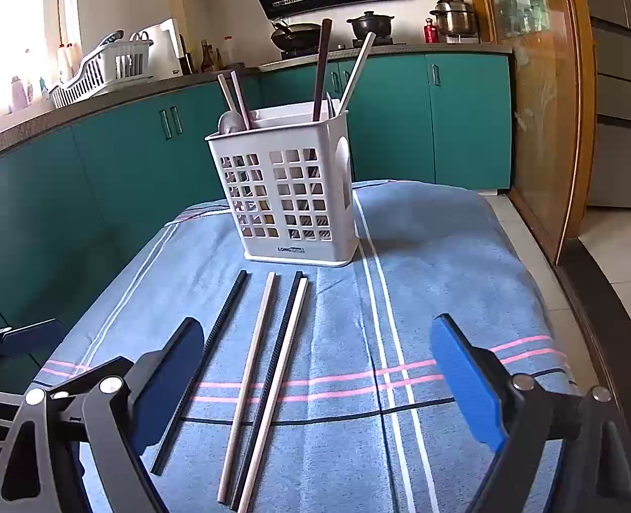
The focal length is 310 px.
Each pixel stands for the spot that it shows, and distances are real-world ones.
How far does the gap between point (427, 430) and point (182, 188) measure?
0.990 m

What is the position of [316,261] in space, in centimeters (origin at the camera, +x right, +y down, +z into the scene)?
(0.1, 0.6, 34.5)

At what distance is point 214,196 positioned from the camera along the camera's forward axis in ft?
3.697

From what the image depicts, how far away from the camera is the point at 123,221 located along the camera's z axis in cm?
71.8

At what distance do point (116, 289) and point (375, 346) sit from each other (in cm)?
35.3

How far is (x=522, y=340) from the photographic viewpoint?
0.671 ft

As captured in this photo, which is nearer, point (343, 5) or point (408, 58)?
point (408, 58)

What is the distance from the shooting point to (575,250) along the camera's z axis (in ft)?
3.066

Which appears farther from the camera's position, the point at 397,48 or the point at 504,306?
the point at 397,48

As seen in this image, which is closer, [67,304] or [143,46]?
[67,304]

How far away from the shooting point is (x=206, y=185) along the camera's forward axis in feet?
3.513

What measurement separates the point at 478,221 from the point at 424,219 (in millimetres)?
72

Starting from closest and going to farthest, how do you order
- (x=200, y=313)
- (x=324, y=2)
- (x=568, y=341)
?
1. (x=200, y=313)
2. (x=568, y=341)
3. (x=324, y=2)

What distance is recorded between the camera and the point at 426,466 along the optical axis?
0.486 feet

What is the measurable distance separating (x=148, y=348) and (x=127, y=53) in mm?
927

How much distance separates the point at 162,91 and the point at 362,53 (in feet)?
2.623

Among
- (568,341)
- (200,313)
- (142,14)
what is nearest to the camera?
(200,313)

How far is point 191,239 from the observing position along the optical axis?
456mm

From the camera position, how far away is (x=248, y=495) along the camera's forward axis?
14.7 cm

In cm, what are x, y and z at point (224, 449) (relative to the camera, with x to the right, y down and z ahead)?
(-6.3, 13.4, 17.9)

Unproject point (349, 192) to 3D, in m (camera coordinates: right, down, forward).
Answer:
(0.036, -0.068, 0.325)

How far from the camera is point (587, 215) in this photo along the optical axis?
1105mm

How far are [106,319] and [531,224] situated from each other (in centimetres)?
145.0
